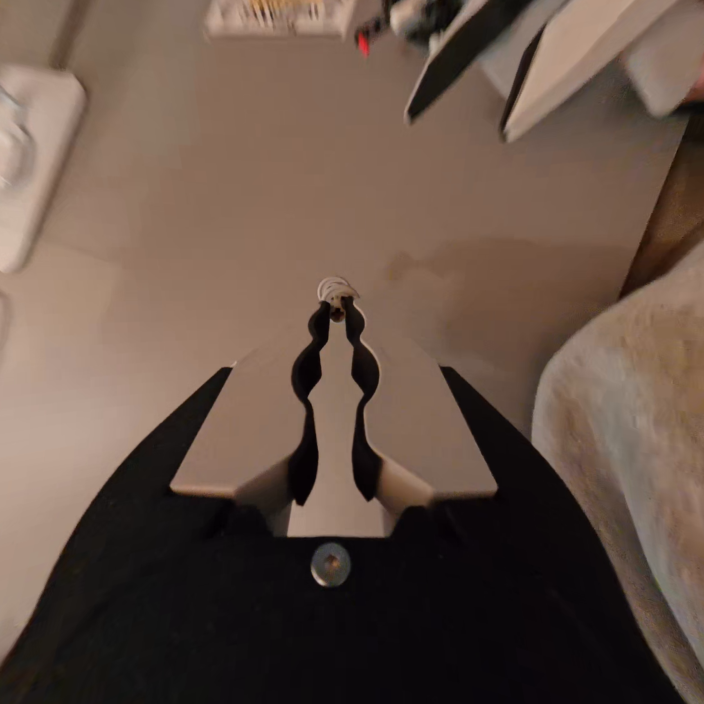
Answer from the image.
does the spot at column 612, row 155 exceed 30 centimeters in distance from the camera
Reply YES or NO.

NO

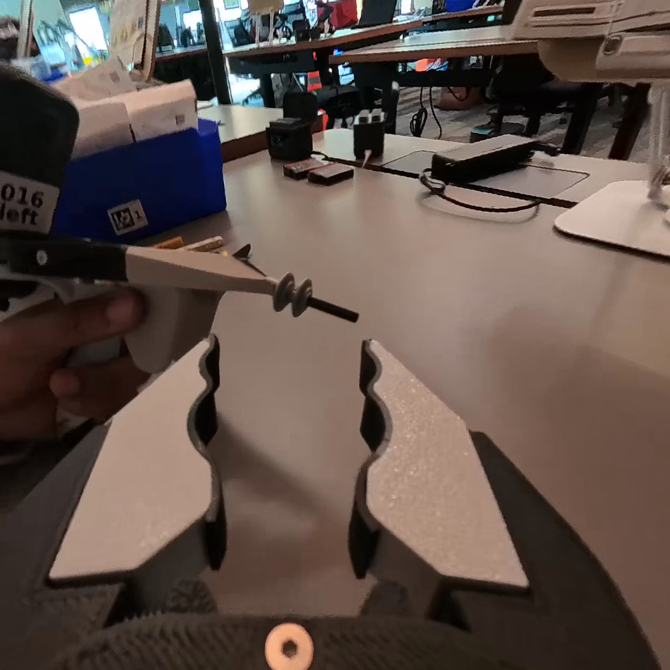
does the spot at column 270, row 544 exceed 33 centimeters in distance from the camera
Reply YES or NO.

NO

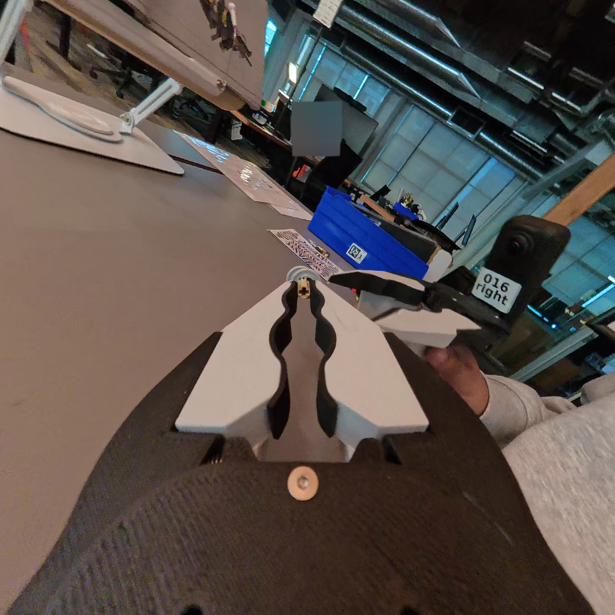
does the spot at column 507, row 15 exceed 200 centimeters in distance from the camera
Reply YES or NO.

YES

